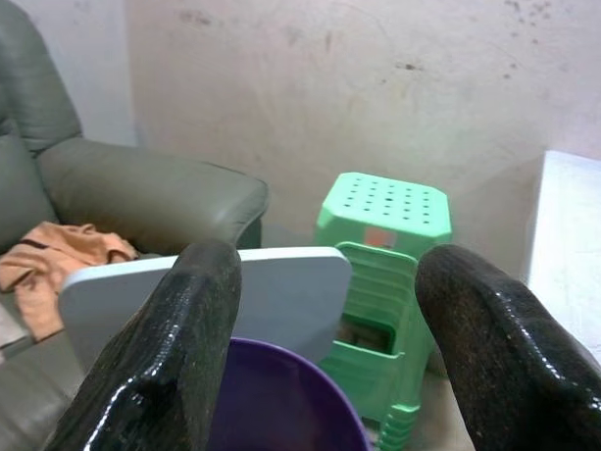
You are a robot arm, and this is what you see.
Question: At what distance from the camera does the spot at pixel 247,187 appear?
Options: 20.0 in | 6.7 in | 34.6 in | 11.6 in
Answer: 34.6 in

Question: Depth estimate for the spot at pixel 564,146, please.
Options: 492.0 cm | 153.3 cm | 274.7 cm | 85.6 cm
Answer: 85.6 cm

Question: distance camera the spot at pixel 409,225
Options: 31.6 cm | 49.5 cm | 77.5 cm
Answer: 77.5 cm

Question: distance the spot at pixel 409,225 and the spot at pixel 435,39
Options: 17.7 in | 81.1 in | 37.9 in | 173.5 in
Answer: 17.7 in

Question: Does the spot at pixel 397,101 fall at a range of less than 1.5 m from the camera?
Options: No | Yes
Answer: Yes

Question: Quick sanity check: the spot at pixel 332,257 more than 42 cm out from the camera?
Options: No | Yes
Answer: Yes

